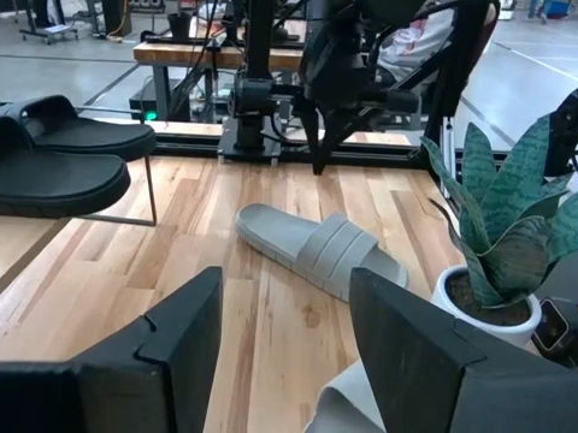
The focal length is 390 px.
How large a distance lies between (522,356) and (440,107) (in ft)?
2.485

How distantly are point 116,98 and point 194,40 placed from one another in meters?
1.851

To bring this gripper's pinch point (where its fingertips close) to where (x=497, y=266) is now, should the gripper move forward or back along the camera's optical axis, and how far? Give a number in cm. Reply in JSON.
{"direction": "forward", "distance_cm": 23.8}

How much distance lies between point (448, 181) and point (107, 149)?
342mm

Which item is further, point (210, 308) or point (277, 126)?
point (277, 126)

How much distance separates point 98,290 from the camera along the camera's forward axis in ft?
1.558

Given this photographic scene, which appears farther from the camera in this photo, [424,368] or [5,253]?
[5,253]

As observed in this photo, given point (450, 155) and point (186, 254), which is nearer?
point (186, 254)

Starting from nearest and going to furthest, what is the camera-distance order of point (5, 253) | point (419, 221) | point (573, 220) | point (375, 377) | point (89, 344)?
point (375, 377)
point (5, 253)
point (573, 220)
point (89, 344)
point (419, 221)

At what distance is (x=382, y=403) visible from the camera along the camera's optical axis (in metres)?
0.086

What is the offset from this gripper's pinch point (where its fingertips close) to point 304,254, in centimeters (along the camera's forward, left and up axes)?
(39.0, -1.7, -2.8)

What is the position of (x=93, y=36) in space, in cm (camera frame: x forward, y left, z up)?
(502.8, 262.7, 241.6)

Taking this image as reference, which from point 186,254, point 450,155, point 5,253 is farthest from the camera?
point 450,155

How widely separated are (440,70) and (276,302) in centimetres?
52.2

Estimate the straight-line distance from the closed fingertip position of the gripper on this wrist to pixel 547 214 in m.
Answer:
0.288

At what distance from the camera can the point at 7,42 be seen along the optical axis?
4.668 metres

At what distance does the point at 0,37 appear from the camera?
15.769 feet

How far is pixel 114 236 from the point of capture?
567mm

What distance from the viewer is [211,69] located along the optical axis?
67.09 inches

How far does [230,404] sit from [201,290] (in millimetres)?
331

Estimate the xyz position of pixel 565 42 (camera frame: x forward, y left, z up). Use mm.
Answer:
(5516, -3686, 2330)

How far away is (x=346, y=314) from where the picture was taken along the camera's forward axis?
0.478 metres

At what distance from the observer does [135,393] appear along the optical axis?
48 mm

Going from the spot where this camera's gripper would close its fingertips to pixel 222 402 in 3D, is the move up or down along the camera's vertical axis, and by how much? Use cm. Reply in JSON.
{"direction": "down", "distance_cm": 16.1}

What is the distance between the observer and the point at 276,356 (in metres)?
0.421

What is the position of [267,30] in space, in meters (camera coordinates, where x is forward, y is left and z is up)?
(0.630, 0.035, 0.300)

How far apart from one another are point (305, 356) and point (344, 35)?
0.335 m
